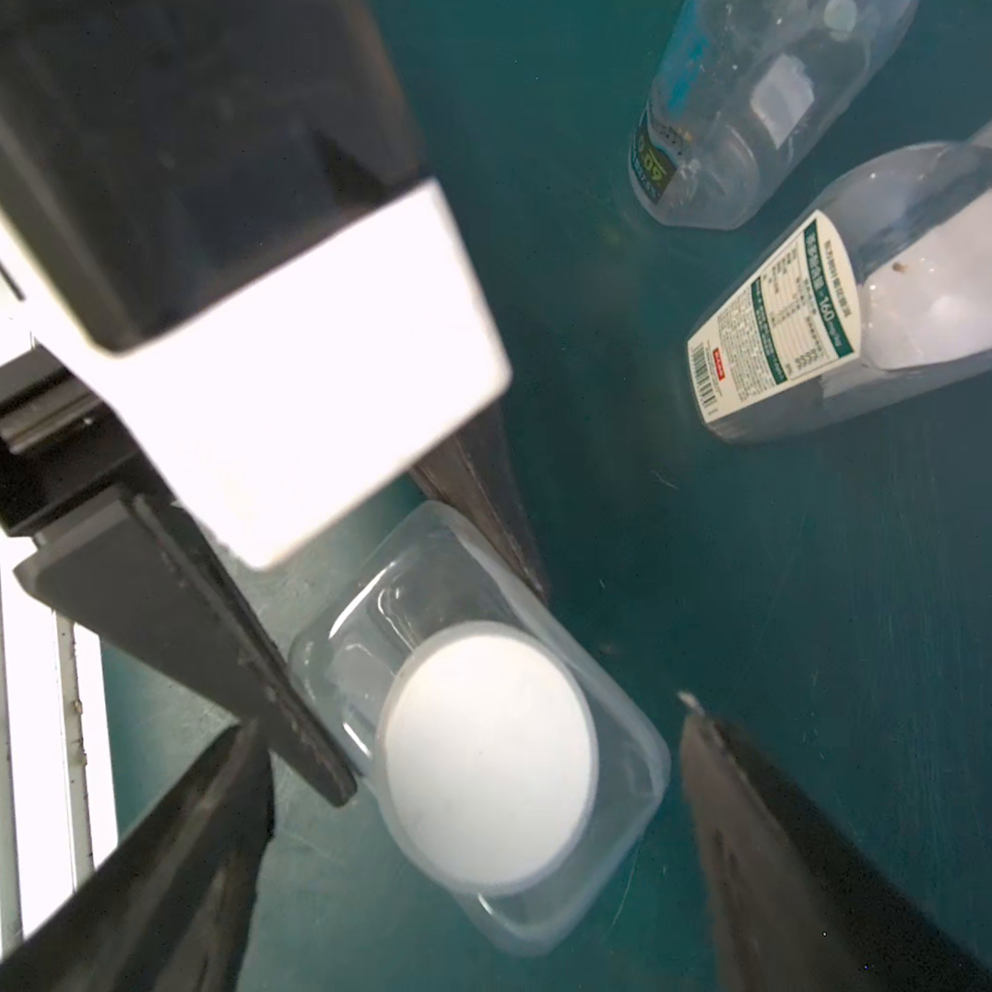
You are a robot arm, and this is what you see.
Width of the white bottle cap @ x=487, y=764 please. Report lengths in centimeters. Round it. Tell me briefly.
4 centimetres
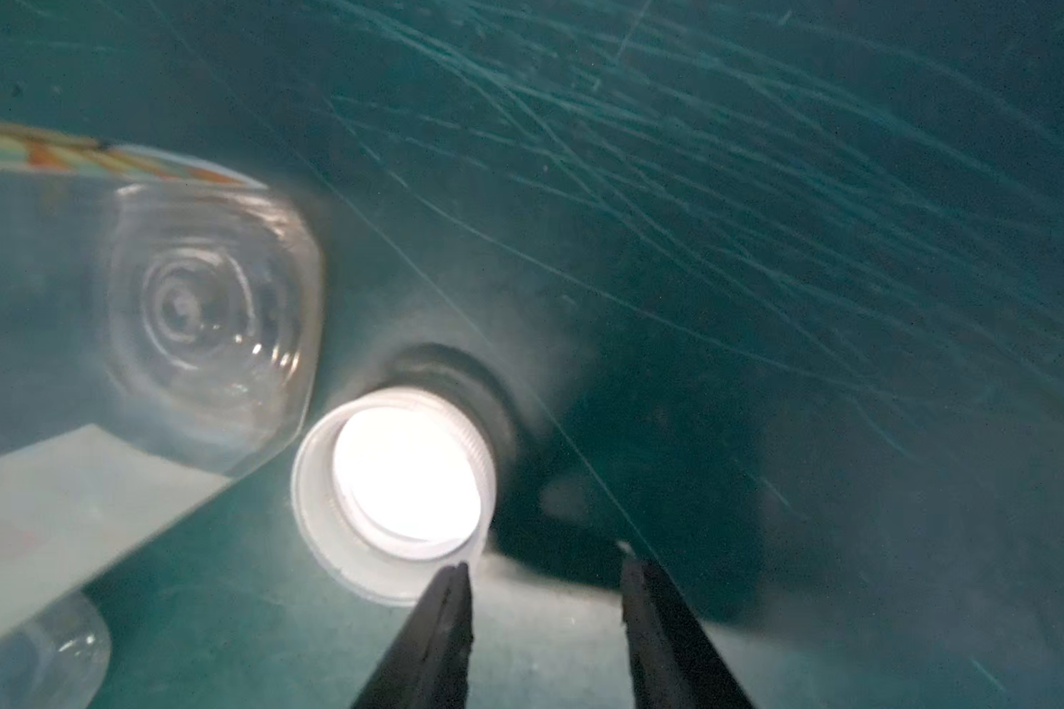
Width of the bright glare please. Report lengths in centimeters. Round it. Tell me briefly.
3 centimetres
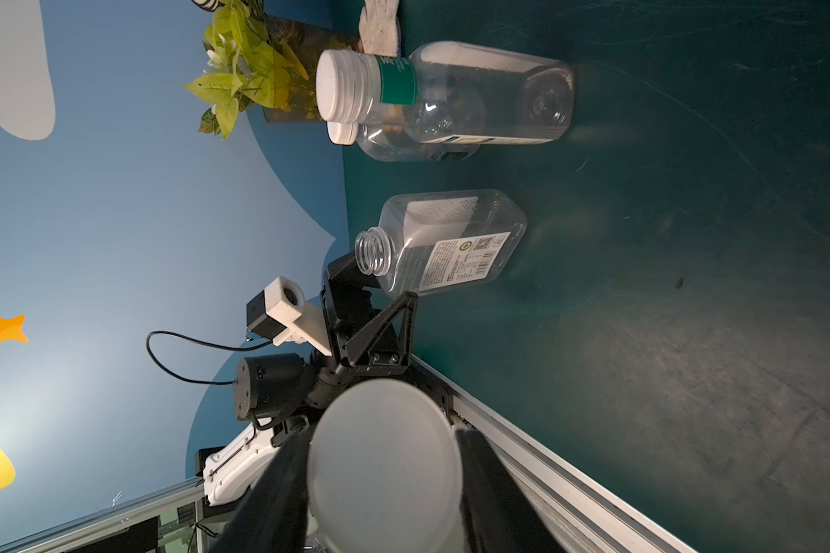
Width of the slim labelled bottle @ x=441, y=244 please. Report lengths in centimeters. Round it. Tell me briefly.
9 centimetres
